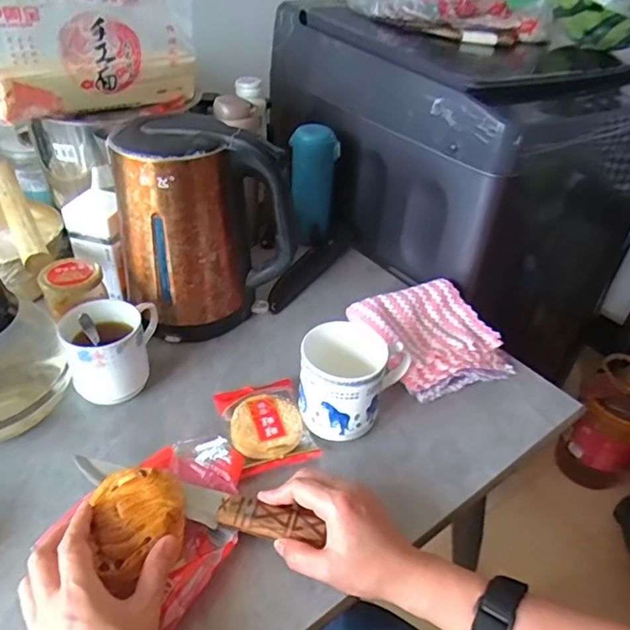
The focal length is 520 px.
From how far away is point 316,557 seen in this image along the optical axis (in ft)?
1.330

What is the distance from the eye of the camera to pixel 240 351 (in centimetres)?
64.3

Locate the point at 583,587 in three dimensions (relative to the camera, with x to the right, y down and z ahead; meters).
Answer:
(0.535, 0.543, 1.036)

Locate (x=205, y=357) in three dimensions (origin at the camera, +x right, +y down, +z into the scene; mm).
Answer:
(-133, 51, 633)

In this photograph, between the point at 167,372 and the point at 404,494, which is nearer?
the point at 404,494

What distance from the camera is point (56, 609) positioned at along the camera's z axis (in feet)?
1.135

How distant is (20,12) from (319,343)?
1.474 ft

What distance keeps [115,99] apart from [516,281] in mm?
1159

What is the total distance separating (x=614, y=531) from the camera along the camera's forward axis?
44.72 inches

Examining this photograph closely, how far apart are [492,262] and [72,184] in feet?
3.569

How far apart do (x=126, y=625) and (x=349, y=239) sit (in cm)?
62.9

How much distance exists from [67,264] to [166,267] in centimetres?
11.3

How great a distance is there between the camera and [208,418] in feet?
1.825

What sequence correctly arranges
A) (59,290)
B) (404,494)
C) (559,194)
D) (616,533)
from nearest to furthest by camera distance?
1. (404,494)
2. (59,290)
3. (616,533)
4. (559,194)

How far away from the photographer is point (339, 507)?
1.352ft

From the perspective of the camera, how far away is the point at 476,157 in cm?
62.7

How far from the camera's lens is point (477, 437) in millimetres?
563

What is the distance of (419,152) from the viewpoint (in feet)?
2.239

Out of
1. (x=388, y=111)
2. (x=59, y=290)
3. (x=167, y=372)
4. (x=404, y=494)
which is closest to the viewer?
(x=404, y=494)

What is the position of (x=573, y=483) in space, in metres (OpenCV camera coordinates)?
(0.611, 0.398, 1.229)

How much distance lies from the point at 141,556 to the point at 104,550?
0.096 feet

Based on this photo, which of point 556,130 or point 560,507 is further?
point 560,507

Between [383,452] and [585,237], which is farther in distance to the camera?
[585,237]
